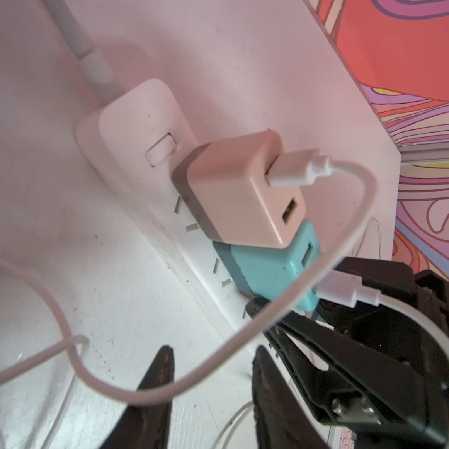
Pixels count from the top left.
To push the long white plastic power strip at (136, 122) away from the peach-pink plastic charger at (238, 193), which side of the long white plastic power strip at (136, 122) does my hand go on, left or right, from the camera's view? right
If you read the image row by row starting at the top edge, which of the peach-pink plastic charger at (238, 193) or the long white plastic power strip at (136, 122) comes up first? the long white plastic power strip
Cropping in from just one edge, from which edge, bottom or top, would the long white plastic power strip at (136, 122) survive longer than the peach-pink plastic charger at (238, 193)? bottom
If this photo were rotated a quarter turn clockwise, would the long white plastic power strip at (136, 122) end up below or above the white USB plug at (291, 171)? above
